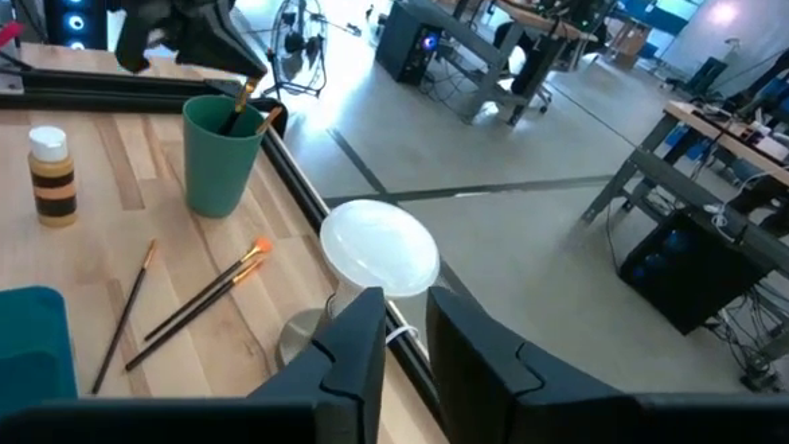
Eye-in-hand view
the white ball lamp side-to-side offset from the fingertips = Left: 0.007 m
hand move to the brush = Left: 0.167 m, up: 0.004 m and forward: 0.411 m
the white ball lamp approach depth from the fingertips = 0.197 m
fingertip-to-green cup lateral offset = Left: 0.169 m
